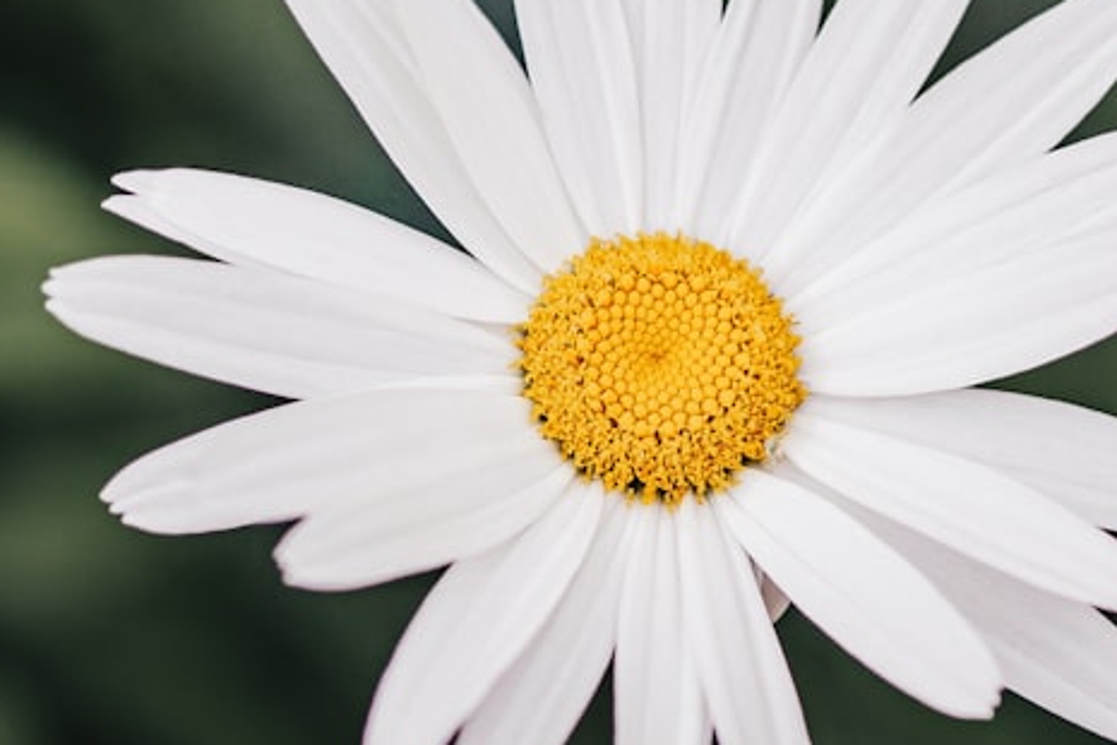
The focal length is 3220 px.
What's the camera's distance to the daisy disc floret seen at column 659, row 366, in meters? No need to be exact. 0.19 meters.
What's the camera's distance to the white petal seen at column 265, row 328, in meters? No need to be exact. 0.18 meters.
